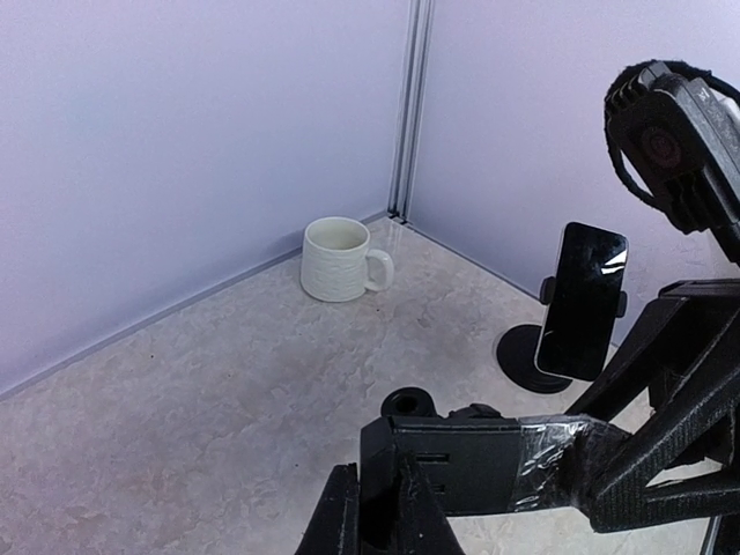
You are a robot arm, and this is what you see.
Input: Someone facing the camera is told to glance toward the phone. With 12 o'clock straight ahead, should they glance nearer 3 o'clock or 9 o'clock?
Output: 9 o'clock.
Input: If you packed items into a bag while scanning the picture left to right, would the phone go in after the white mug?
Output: Yes.
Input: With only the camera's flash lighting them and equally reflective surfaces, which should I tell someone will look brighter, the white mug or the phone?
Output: The phone.
